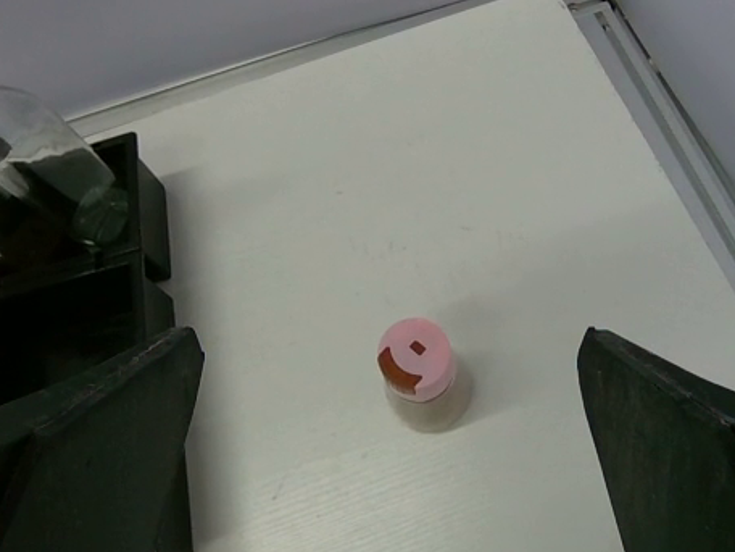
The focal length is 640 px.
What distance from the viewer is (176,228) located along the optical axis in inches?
23.55

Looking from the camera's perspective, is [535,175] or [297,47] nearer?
[535,175]

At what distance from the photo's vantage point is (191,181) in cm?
61.7

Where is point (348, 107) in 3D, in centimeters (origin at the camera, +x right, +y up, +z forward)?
(-1.8, 16.5, 61.8)

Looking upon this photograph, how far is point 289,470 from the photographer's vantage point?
0.491m

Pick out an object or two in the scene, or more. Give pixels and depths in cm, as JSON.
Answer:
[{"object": "pink-capped bottle", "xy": [418, 365], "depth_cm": 39.7}, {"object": "metal rail", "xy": [711, 221], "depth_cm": 52.4}]

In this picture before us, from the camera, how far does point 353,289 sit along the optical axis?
0.541 metres

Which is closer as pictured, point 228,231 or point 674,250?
point 674,250

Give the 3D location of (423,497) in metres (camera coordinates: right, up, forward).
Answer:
(0.041, -0.161, 0.466)

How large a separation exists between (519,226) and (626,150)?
0.391 ft

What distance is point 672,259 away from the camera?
19.74 inches

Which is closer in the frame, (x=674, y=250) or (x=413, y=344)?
(x=413, y=344)

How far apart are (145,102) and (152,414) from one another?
62.5 cm

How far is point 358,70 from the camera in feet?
2.084

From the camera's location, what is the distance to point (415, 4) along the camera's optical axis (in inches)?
26.10

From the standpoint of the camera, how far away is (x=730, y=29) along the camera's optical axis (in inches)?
19.62

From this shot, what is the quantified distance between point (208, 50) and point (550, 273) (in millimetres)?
417

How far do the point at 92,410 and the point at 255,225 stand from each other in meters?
0.493
